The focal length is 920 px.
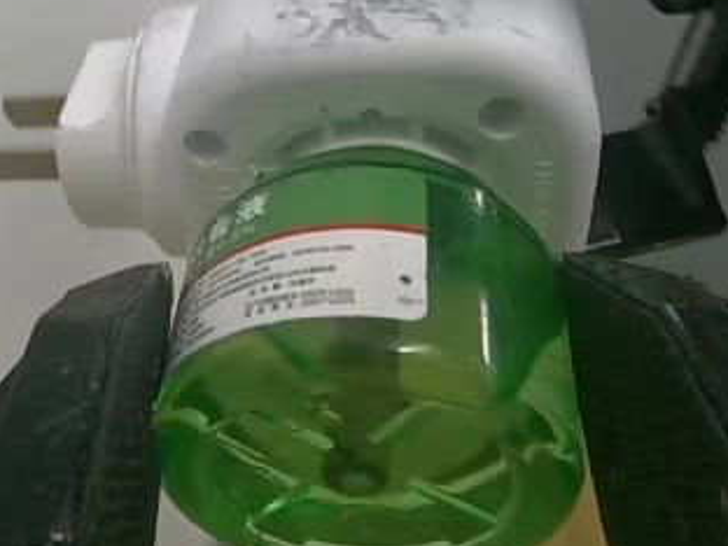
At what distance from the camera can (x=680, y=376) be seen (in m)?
0.073

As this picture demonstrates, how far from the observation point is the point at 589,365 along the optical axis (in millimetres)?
88

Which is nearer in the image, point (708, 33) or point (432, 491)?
point (432, 491)

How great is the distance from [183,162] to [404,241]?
3.2cm

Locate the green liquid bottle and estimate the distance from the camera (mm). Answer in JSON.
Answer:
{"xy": [367, 367], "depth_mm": 79}

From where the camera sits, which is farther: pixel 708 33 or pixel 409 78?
pixel 708 33

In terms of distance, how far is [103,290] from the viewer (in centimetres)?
8.6

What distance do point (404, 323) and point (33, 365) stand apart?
0.031 m

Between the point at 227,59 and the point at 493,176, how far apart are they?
3.2 centimetres

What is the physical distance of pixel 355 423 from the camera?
0.274 ft

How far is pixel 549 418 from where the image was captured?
3.23 inches

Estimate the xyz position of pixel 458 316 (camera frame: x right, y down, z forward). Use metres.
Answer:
(0.008, 0.004, 0.080)

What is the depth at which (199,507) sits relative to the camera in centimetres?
9.0

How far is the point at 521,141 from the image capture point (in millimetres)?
99

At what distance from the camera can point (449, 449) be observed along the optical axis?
8.5 centimetres

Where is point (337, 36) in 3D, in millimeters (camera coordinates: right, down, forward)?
(-3, -24, 93)
